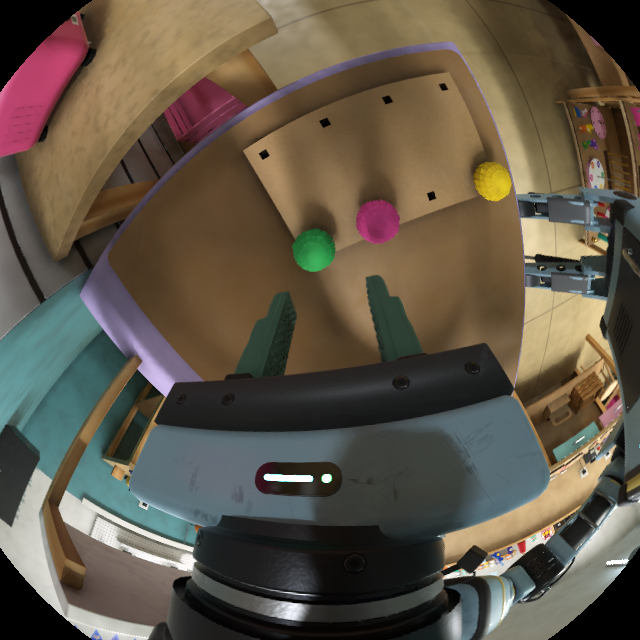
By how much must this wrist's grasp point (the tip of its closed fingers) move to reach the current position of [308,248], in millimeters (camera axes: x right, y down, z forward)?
(-15, -37, 15)

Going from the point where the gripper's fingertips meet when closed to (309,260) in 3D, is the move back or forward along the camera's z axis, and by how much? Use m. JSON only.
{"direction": "forward", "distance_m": 0.020}

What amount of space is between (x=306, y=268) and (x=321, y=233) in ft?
0.097

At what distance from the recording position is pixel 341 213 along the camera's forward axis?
0.181 meters

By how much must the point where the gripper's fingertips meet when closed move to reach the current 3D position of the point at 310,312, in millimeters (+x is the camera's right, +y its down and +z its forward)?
(-16, 7, 102)

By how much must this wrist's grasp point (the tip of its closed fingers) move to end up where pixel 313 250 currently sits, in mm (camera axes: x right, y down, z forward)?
(-11, -36, 15)

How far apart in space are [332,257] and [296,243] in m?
0.030

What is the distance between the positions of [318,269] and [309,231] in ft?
0.100

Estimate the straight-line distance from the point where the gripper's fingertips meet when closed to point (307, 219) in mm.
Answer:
78

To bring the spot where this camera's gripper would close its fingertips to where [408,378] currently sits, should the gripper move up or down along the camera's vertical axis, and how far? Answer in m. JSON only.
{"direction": "down", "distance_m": 0.030}

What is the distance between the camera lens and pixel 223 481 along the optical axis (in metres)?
0.043

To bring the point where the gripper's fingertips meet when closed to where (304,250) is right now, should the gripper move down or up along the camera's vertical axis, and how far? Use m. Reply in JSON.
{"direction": "up", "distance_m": 0.036}

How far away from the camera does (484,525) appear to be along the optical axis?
1047 mm

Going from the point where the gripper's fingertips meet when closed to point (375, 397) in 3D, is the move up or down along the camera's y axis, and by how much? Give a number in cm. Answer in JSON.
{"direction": "down", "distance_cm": 3.4}

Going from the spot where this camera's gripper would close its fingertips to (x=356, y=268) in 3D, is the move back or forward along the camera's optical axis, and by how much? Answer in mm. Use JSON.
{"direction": "forward", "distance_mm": 71}

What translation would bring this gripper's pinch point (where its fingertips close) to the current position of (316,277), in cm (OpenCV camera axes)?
(-1.0, -2.7, 7.9)

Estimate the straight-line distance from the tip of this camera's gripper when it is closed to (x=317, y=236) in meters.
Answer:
0.050

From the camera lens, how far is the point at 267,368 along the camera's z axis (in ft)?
0.322

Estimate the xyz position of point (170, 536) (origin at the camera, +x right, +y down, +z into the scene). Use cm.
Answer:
(-123.7, 179.2, 107.8)

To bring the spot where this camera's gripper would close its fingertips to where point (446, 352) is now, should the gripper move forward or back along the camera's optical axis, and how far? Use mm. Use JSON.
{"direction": "back", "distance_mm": 91}
